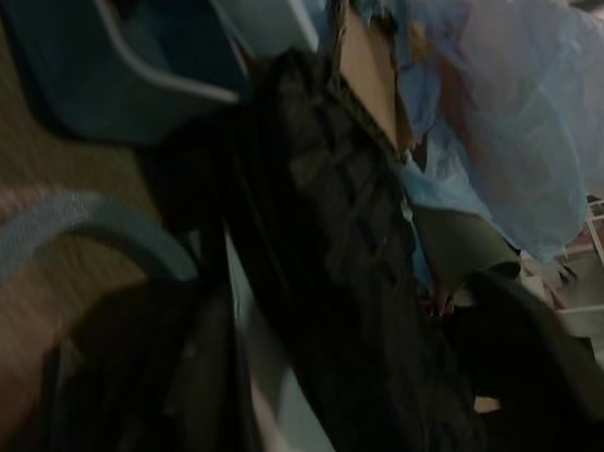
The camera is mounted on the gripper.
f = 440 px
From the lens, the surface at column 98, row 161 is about 101 millimeters away.
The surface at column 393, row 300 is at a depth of 107 millimeters.
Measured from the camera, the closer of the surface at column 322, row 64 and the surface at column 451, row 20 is the surface at column 322, row 64.
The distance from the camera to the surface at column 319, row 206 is 96 millimeters.
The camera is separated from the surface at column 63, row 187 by 91 millimeters.
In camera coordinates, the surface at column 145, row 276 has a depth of 100 millimeters.
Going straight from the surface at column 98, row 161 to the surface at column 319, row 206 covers 51 millimeters.
